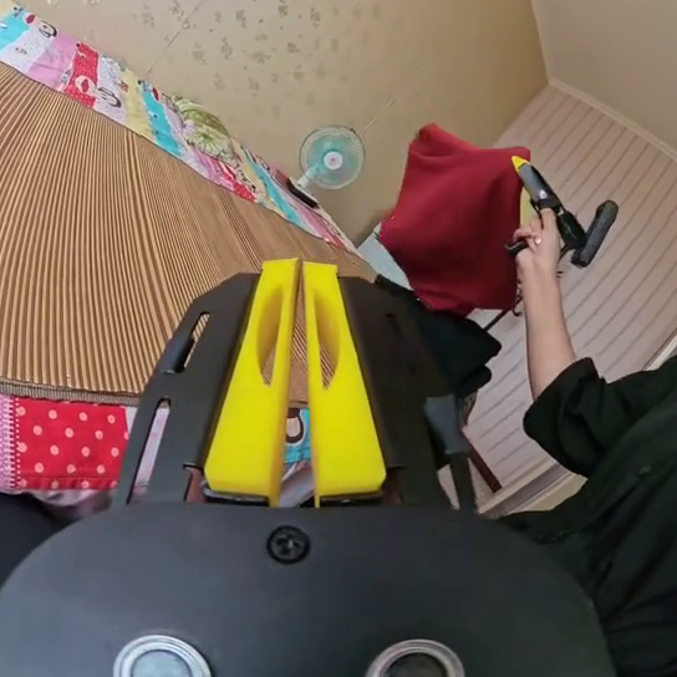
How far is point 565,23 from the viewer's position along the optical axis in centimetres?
179.9

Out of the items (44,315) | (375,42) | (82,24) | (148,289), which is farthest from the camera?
(375,42)

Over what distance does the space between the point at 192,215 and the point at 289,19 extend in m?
1.56

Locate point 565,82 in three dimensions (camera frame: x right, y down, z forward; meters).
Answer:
(2.451, -2.458, 2.535)

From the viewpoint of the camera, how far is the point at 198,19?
1.22 m

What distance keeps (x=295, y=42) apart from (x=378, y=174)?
4.588ft

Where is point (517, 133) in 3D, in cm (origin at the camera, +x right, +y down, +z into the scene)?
(192.6, -202.1, 297.1)

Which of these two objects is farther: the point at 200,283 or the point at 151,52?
the point at 151,52

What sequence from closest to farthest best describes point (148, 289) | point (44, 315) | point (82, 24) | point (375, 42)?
point (44, 315)
point (148, 289)
point (82, 24)
point (375, 42)

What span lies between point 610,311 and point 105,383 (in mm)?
3502

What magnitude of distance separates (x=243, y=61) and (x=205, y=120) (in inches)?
19.31

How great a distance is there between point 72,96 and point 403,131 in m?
2.45

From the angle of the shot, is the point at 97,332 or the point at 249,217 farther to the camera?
the point at 249,217

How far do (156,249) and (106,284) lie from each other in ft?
0.64

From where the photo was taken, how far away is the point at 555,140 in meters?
2.73

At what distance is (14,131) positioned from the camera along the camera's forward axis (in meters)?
0.45

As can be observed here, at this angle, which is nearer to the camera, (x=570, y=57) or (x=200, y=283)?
(x=200, y=283)

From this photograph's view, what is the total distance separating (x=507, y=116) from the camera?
9.456 feet

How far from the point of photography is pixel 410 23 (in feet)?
5.64

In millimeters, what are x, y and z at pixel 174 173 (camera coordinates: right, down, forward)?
(-524, -513, 952)

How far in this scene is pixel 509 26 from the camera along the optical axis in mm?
2001

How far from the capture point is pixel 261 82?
5.524ft

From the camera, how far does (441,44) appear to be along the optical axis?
194.5 cm
